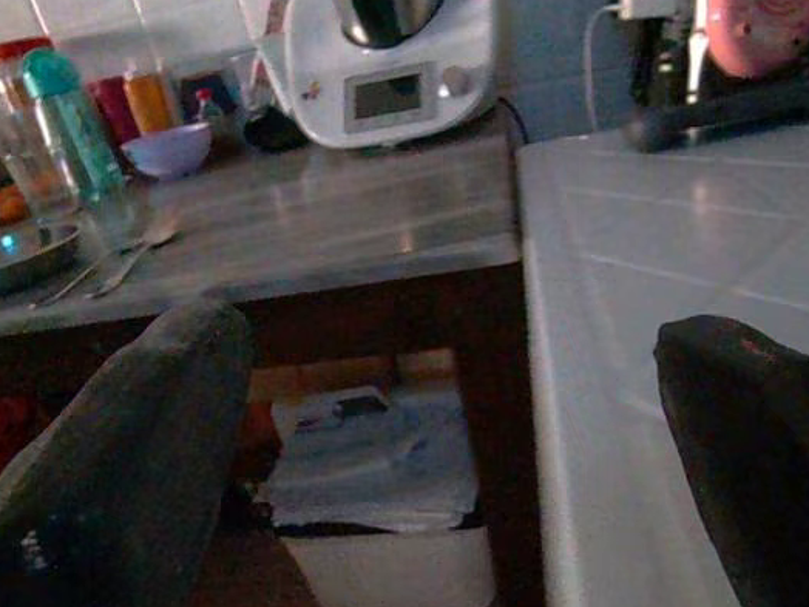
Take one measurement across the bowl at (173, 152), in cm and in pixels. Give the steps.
Actual span ≈ 12.0 cm
Edge pixels: (133, 163), (211, 143)
Span in pixels = √((211 − 133)² + (163 − 143)²) = 81 px
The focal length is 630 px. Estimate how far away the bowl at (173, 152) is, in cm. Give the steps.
Depth = focal length × actual span / span in pixels = 630 × 12.0 / 81 = 93.3 cm
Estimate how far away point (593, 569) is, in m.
0.180
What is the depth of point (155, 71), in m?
1.045
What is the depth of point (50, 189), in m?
0.868
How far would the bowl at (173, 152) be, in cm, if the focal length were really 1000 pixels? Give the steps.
Depth = focal length × actual span / span in pixels = 1000 × 12.0 / 81 = 148.1 cm
